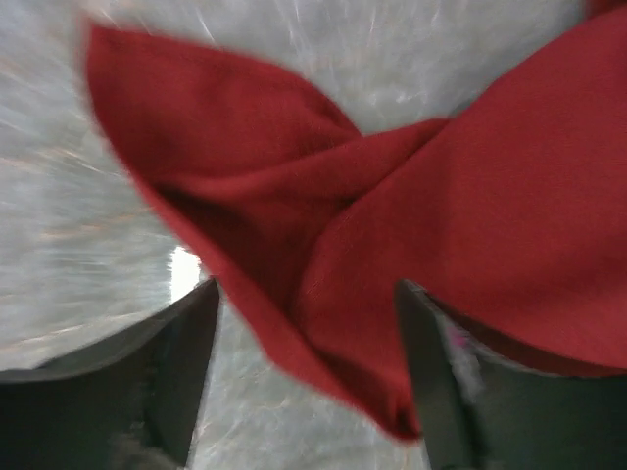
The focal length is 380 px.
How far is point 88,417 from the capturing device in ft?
0.205

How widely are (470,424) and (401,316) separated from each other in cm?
6.3

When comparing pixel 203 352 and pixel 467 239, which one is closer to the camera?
pixel 203 352

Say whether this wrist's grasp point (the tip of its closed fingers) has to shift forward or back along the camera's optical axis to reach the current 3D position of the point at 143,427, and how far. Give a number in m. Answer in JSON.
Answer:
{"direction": "back", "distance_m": 0.067}

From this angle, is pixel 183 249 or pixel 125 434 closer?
pixel 125 434

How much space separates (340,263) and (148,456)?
0.110 meters

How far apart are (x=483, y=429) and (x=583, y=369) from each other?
0.076ft

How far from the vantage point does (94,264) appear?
190 mm

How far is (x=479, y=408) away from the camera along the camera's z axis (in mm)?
77

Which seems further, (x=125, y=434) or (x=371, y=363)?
(x=371, y=363)

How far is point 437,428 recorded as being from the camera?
103 mm

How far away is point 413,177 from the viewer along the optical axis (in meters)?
0.175

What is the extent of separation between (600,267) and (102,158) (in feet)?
0.789

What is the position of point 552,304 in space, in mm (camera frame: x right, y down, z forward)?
(112, 32, 177)

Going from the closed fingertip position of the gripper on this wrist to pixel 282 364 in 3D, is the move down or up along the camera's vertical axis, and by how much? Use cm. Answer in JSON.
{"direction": "down", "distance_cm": 3.9}

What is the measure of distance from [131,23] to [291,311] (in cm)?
15.5

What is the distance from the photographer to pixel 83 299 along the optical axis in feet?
0.627

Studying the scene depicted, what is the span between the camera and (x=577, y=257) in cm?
17.6

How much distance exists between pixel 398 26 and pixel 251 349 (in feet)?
0.559

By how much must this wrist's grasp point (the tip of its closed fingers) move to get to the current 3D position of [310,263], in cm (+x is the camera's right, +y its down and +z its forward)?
(0.1, -0.8, 3.0)

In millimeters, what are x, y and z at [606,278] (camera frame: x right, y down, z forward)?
(135, 19, 173)

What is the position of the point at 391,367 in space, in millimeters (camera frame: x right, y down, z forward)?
(37, 60, 175)

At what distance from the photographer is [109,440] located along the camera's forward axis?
0.226 ft

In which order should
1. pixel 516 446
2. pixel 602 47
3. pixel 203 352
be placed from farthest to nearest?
pixel 602 47
pixel 203 352
pixel 516 446

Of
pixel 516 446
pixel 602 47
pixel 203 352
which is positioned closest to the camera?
pixel 516 446

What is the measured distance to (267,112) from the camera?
0.582ft

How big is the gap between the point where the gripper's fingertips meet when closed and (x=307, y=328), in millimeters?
35
